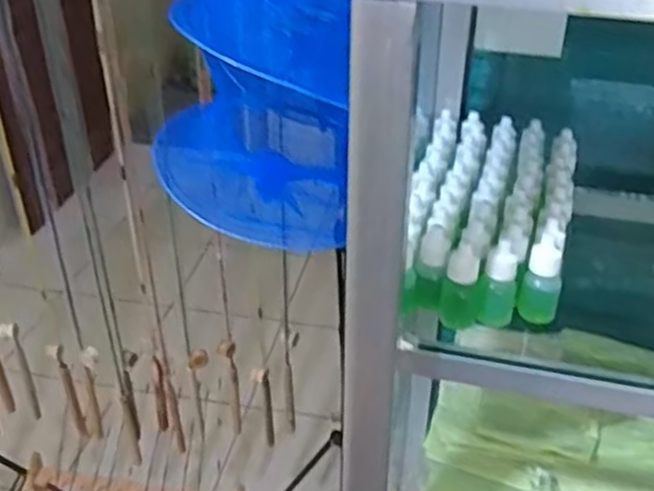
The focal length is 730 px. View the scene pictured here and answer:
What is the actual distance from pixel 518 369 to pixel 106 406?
1212 millimetres

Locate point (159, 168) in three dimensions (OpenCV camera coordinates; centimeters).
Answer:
(-15.5, -7.1, 68.1)

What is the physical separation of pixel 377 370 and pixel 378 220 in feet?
0.326

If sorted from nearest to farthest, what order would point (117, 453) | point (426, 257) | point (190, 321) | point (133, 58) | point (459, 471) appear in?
1. point (426, 257)
2. point (459, 471)
3. point (133, 58)
4. point (190, 321)
5. point (117, 453)

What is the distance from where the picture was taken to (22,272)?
1.237m

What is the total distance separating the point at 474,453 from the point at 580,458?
83mm

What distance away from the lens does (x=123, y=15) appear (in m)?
0.995

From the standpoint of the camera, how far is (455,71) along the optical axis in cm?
58.3

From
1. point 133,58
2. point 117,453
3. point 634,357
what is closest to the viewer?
point 634,357

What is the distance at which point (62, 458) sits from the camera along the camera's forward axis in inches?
60.94

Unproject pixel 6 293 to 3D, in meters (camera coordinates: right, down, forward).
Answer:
(-0.542, 0.082, 1.258)

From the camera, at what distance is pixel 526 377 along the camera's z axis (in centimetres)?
44.0

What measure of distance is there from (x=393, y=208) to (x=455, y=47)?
265 millimetres

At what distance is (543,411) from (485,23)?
323mm

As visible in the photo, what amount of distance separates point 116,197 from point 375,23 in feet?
3.010

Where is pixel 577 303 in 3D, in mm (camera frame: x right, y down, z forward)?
(256, 60, 730)

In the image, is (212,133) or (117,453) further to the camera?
(117,453)

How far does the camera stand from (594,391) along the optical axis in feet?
1.438

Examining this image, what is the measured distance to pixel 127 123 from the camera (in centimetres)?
108.6

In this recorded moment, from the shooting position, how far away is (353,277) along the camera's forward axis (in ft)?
1.261

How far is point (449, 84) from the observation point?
1.926 ft

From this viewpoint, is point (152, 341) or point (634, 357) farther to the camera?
point (152, 341)

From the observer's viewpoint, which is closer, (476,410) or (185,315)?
(476,410)
